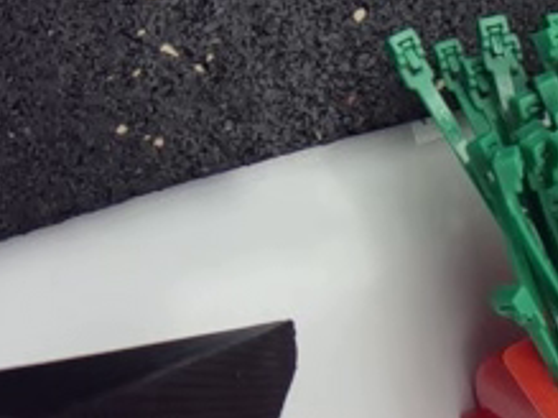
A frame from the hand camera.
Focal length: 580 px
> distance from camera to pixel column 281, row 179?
7.7 in or so.
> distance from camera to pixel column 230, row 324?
7.8 in or so.
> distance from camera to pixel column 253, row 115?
7.3 in or so.
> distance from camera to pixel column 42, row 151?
7.0 in or so.
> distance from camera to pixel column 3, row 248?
7.3 in or so.
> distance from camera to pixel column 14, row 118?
6.9 in or so.
